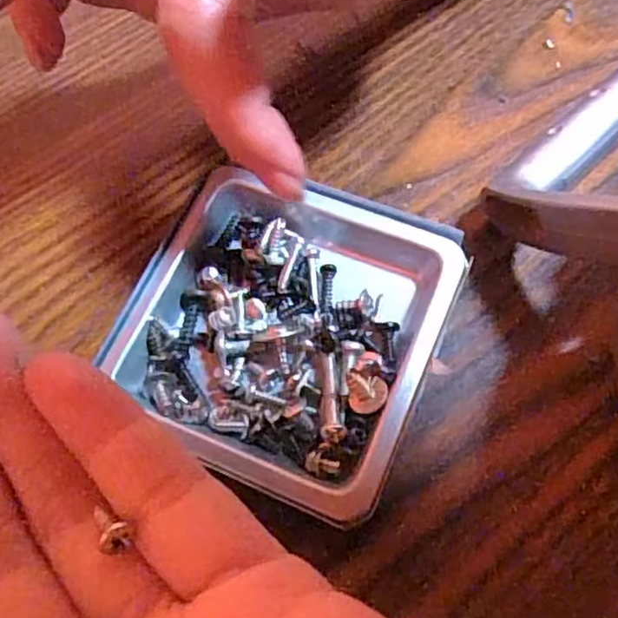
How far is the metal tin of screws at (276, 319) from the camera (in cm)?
15.8
